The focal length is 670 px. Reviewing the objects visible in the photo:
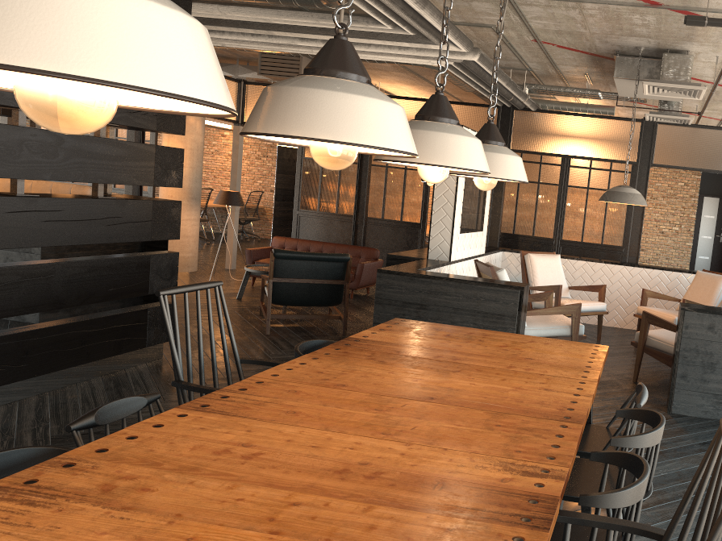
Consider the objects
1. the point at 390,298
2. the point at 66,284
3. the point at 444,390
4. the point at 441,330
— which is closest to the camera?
the point at 444,390

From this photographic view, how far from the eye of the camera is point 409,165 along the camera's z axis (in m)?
2.30

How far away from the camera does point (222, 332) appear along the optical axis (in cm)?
301

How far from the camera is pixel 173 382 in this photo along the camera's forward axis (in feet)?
8.84

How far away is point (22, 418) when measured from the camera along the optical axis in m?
4.41

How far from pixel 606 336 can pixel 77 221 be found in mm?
5199

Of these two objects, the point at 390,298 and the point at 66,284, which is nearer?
the point at 66,284

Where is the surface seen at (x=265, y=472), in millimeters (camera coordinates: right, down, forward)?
(-210, 474, 1718)

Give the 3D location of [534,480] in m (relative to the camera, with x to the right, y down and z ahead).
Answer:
(0.42, 0.53, 1.64)

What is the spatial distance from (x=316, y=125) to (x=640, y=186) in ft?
26.3

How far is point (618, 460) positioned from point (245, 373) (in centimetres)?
376

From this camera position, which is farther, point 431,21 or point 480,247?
point 480,247

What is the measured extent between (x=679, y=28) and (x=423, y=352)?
414cm

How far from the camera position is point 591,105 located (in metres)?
9.27

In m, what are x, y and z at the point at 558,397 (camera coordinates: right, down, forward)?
(0.69, 0.46, 2.34)

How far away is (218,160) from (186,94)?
1613 cm

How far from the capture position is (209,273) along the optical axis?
10352mm

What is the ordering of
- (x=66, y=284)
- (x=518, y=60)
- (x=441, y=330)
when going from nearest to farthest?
(x=441, y=330) < (x=66, y=284) < (x=518, y=60)

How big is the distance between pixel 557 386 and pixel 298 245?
24.3ft

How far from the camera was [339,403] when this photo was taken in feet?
7.33

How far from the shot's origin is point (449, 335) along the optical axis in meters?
3.31

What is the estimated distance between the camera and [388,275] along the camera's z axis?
17.9 feet

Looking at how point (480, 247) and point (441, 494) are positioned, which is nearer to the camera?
point (441, 494)
